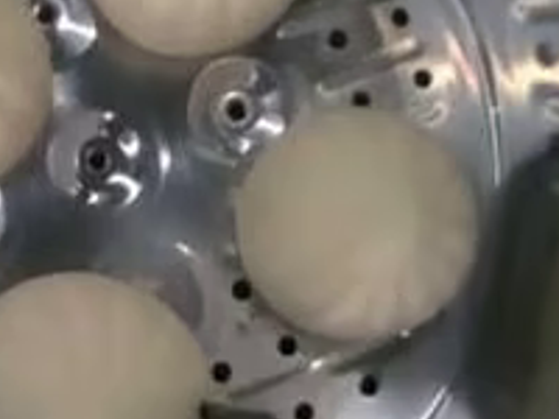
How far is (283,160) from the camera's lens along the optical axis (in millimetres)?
296

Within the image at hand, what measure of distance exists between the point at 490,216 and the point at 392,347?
0.053 metres

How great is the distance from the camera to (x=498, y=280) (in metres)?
0.318

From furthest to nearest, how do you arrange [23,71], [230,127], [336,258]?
1. [230,127]
2. [336,258]
3. [23,71]

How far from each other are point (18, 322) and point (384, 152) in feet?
0.409

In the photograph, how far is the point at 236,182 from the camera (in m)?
0.314

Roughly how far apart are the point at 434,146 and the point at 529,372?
0.072 m

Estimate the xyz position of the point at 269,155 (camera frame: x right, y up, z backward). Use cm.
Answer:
(-0.4, 1.7, -30.2)

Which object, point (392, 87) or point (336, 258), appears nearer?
point (336, 258)

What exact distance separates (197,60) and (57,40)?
0.048m

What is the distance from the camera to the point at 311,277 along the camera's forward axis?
11.35 inches

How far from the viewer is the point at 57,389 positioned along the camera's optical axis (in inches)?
8.59

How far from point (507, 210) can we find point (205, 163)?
98 millimetres

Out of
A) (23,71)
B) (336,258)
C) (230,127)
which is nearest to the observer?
(23,71)

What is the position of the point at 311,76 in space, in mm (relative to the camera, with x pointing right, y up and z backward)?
(9, 45, -328)

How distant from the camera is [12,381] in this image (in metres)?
0.218

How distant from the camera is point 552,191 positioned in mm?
309

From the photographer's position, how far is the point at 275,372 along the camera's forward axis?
1.023ft

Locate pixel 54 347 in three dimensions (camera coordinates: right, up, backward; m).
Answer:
(-0.055, -0.034, -0.222)

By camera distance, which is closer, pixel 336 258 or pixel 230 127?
pixel 336 258

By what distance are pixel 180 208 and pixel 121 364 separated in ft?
0.306

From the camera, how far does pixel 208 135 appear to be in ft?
1.032

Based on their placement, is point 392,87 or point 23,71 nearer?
point 23,71
